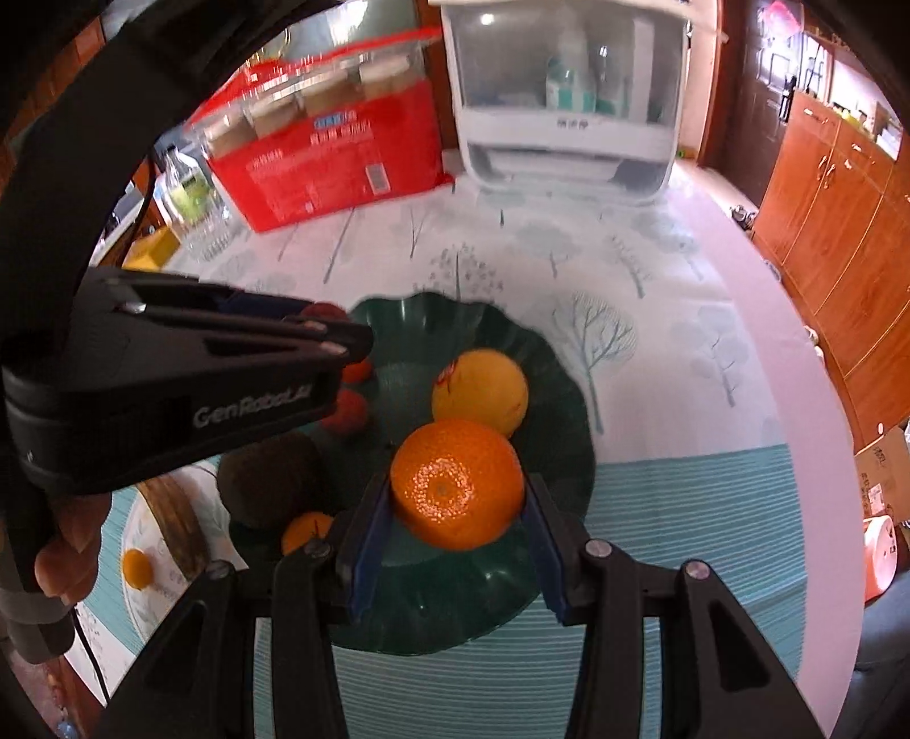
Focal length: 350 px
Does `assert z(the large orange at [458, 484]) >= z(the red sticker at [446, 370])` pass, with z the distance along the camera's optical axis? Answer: no
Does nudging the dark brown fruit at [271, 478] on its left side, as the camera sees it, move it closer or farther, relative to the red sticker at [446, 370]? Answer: closer
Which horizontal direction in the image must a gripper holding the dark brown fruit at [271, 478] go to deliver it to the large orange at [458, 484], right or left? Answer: right
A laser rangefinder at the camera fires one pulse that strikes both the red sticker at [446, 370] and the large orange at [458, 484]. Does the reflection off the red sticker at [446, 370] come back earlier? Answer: no
